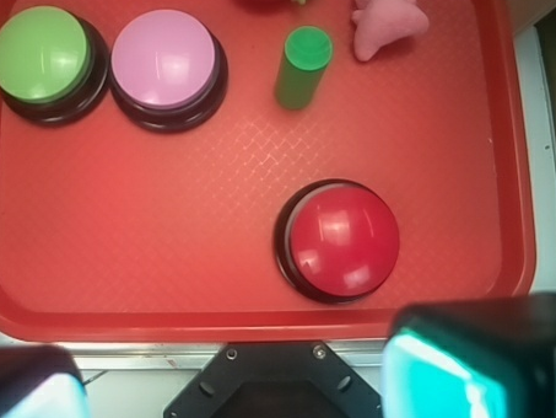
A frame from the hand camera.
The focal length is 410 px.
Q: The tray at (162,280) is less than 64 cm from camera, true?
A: yes
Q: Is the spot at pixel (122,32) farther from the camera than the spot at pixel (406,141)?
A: no
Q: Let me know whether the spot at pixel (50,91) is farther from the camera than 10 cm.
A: yes
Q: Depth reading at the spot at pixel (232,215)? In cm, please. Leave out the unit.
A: 29.1
